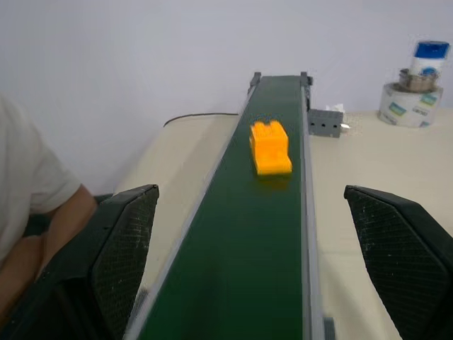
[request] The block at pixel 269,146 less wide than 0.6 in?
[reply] No.
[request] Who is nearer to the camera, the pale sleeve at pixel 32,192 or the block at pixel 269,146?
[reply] The block.
